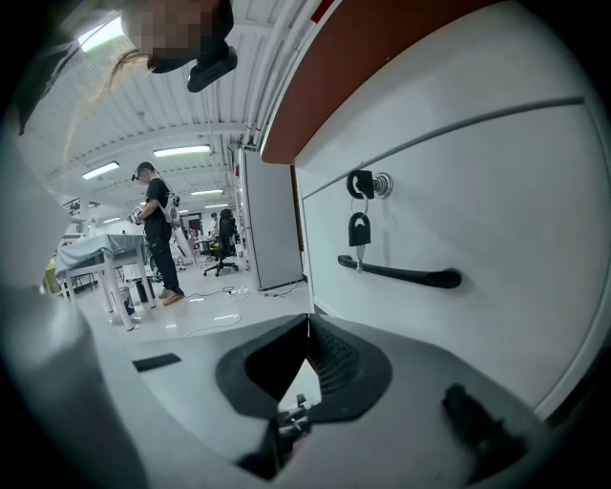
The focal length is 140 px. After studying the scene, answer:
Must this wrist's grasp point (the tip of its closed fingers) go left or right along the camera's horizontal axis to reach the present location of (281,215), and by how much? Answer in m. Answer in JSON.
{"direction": "left", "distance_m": 0.287}

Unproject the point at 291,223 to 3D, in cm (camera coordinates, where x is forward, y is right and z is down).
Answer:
(158.1, -18.7, -23.9)

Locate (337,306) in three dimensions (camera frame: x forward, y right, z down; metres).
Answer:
(0.189, 0.040, 0.086)

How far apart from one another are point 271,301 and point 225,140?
11.646ft

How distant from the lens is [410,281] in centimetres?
8.0

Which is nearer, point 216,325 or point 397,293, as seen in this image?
point 397,293

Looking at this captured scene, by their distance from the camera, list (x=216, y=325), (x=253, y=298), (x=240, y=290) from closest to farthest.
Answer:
1. (x=216, y=325)
2. (x=253, y=298)
3. (x=240, y=290)

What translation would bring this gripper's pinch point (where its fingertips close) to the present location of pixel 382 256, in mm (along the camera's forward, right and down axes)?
(9, 70, -43)

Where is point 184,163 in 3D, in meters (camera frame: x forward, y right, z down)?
(2.874, -3.341, -2.181)

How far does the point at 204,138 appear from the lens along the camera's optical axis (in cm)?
225.0

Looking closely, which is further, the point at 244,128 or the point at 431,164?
the point at 244,128

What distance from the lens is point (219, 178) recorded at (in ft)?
11.81

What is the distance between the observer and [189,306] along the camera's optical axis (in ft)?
3.78

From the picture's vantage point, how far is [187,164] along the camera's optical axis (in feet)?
9.73

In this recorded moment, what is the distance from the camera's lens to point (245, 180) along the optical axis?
4.357 feet

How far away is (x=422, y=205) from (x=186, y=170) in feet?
16.50

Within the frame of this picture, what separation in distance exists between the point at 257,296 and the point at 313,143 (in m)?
1.44

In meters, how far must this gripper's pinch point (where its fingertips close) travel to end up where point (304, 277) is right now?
1.58

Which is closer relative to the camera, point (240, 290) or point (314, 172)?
point (314, 172)

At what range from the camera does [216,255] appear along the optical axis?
232.0 cm

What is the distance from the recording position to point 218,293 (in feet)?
4.79

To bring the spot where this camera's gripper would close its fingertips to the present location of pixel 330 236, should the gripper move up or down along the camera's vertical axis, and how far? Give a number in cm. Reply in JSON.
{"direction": "up", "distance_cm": 6.3}

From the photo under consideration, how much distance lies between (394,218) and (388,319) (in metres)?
0.09

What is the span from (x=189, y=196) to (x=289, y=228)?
4.06 metres

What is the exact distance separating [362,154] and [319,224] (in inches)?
4.32

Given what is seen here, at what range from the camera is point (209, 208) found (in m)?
3.81

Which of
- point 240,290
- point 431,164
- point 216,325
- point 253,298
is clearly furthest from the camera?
point 240,290
